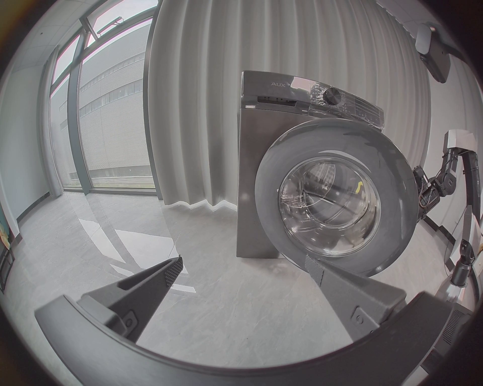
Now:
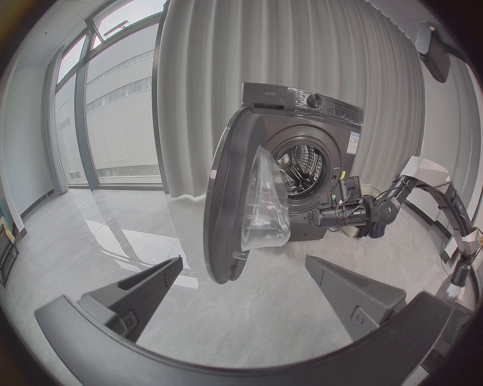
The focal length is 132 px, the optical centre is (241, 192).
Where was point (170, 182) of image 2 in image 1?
[163, 189]
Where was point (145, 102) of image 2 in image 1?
[137, 101]
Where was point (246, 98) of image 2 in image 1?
[247, 90]
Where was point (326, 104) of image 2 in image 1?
[346, 102]
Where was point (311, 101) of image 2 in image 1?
[329, 97]
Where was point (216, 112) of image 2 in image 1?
[213, 111]
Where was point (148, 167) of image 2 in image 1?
[142, 171]
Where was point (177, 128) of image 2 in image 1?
[170, 129]
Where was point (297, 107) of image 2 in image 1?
[313, 103]
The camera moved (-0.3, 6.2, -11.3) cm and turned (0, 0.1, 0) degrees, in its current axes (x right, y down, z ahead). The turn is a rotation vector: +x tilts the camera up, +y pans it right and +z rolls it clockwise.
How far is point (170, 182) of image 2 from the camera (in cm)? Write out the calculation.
Match in image 1: (163, 189)
Lens distortion: too large to triangulate
Estimated depth ≈ 114.7 cm
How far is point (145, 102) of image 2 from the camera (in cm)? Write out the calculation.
Match in image 1: (137, 101)
Lens distortion: too large to triangulate
Estimated depth ≈ 94.0 cm
